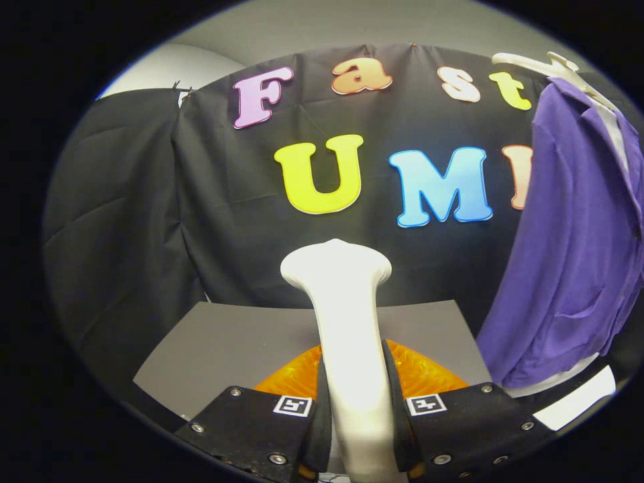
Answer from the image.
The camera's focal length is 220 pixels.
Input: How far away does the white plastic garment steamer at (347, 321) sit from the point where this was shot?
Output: 0.123 m
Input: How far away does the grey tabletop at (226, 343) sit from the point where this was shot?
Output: 0.283 m
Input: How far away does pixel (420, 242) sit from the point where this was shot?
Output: 0.729 m
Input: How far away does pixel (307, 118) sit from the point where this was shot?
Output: 0.690 m
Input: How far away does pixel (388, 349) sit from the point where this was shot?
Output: 0.115 m
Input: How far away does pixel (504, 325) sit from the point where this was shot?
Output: 0.222 m
